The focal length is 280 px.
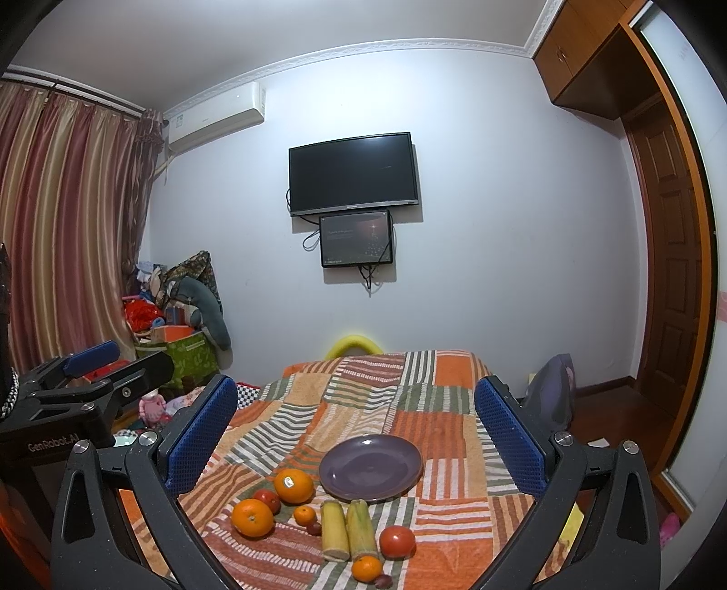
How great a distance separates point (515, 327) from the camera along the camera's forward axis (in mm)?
1460

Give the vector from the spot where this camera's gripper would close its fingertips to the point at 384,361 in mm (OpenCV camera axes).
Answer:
(93, 163, 777)

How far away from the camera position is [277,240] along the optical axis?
1649 mm

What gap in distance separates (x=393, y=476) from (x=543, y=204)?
5.395 feet

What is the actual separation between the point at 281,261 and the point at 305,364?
90.3cm

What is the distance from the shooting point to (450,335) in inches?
60.61

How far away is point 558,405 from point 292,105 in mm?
2440

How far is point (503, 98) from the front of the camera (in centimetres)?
126.5

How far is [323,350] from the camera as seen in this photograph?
1.686 metres

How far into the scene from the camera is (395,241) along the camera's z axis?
1526 mm

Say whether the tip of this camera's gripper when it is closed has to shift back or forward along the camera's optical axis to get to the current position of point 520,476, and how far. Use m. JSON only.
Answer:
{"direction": "back", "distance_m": 0.059}

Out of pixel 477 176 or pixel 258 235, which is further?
pixel 258 235

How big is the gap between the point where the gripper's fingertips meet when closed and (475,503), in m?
0.400

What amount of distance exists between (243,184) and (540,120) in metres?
2.025

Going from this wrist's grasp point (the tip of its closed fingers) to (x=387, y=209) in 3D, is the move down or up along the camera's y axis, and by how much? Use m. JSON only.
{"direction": "up", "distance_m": 0.526}

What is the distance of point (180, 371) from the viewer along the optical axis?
4.614ft

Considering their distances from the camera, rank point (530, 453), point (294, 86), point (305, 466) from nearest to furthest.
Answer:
point (530, 453) → point (305, 466) → point (294, 86)

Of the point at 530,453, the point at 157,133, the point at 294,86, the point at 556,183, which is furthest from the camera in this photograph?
the point at 157,133

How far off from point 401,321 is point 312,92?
1.607m

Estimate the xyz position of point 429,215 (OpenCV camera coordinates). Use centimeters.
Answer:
(41.2, -47.3, 147.4)

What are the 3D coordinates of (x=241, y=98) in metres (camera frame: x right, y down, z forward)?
(-0.767, -1.373, 1.421)

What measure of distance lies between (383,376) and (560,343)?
4.410ft

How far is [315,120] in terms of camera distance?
1.506m

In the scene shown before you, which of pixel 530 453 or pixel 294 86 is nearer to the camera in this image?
pixel 530 453

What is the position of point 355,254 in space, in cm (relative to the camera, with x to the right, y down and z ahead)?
(0.1, -25.0, 149.5)

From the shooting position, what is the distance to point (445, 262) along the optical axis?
1.492 metres

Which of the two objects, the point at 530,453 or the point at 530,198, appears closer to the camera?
the point at 530,453
